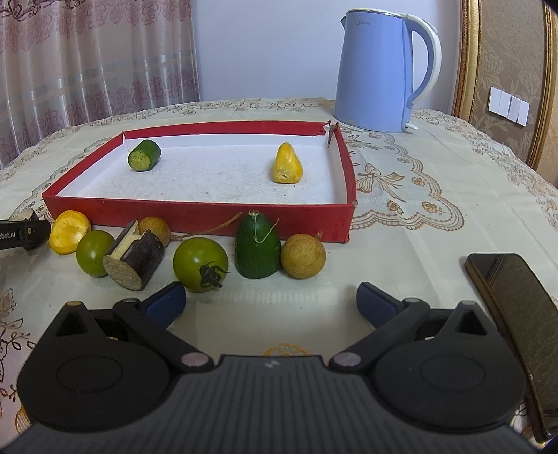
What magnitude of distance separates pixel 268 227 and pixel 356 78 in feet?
1.24

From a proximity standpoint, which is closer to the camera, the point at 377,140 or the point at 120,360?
the point at 120,360

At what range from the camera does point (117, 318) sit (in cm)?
7.4

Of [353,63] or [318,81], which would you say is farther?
[318,81]

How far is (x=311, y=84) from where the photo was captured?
1.06 metres

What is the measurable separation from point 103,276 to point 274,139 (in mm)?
260

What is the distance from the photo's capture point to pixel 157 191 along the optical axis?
0.829ft

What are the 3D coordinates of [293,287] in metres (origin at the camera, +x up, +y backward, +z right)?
(-0.042, -0.160, 0.014)

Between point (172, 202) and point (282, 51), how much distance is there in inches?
44.44

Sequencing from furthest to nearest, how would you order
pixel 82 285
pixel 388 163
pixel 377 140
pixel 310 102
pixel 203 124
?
pixel 310 102 > pixel 377 140 > pixel 203 124 > pixel 388 163 > pixel 82 285

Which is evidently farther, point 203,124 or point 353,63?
point 353,63

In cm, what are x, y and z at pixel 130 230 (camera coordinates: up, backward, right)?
(-0.6, -15.7, -9.4)

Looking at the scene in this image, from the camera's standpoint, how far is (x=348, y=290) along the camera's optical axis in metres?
0.16

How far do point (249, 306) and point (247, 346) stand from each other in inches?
1.06

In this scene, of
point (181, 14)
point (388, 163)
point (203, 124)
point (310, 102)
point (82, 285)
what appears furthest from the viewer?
point (181, 14)

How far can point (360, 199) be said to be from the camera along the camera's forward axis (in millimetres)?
237

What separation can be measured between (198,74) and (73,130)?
0.87 metres

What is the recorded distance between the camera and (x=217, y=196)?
0.24m

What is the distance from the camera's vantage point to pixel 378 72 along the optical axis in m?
0.37

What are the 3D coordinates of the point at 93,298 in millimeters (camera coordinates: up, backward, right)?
(-54, -146, -125)

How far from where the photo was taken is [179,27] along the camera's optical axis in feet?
3.31

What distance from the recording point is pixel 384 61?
13.84 inches

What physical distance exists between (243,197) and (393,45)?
1.221 feet
